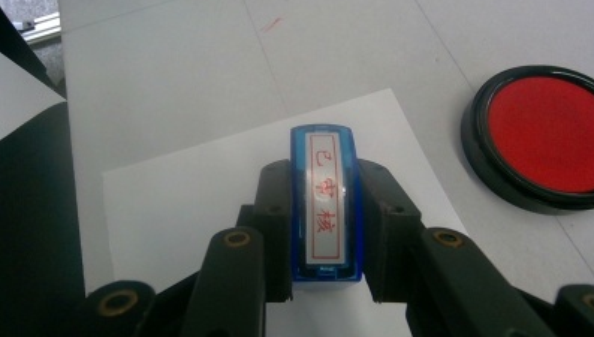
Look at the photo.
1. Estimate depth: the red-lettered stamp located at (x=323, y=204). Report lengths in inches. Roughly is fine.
~4 inches.
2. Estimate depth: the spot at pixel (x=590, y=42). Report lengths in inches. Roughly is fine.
~7 inches.
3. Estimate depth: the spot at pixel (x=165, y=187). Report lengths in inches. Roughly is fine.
~6 inches.
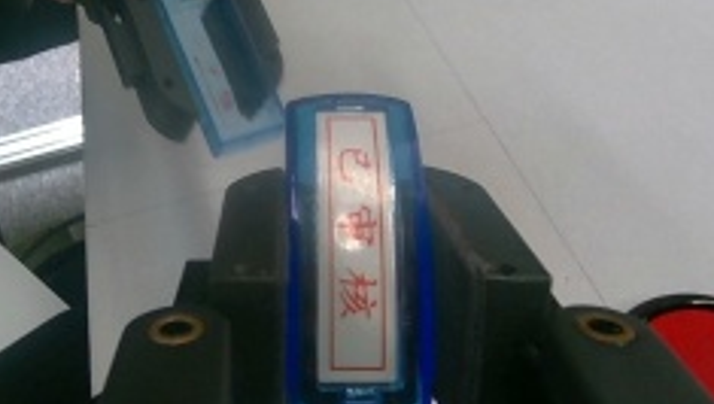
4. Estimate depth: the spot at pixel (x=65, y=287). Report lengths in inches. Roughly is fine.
~14 inches.
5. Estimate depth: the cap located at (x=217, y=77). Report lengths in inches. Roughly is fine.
~7 inches.
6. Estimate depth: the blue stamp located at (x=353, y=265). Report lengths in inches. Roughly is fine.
~4 inches.
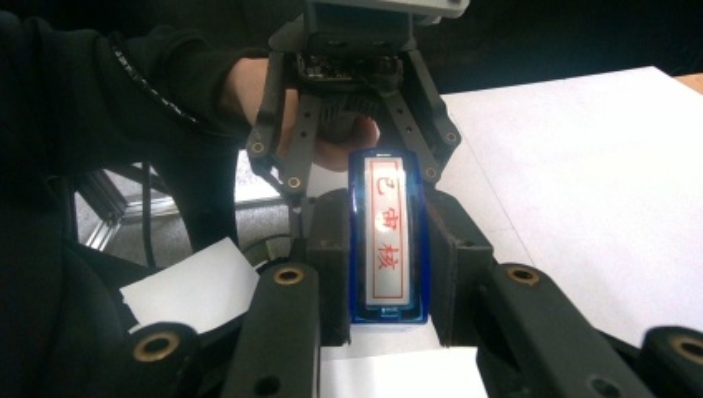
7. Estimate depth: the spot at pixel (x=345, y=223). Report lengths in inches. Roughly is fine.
~3 inches.
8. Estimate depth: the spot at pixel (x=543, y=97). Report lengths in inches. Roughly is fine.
~18 inches.
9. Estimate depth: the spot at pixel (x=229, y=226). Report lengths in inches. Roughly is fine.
~19 inches.
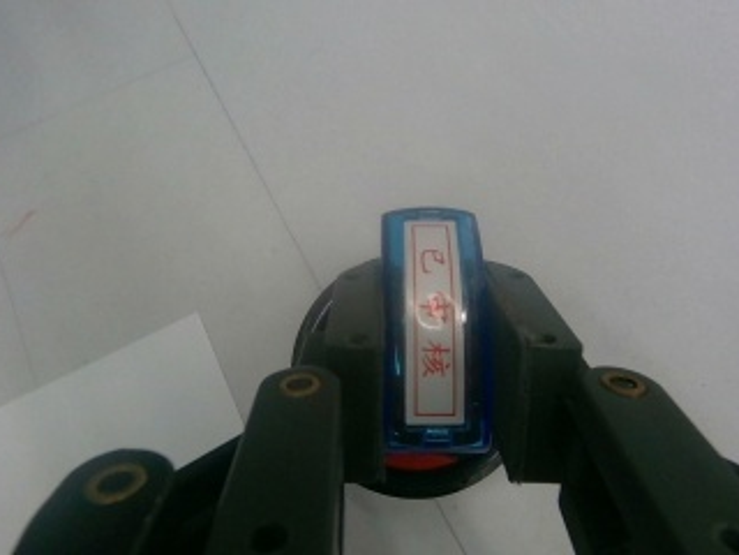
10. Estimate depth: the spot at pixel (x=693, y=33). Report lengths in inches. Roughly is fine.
~8 inches.
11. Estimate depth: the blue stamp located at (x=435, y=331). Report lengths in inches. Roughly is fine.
~4 inches.
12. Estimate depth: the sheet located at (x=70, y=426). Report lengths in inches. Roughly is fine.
~6 inches.
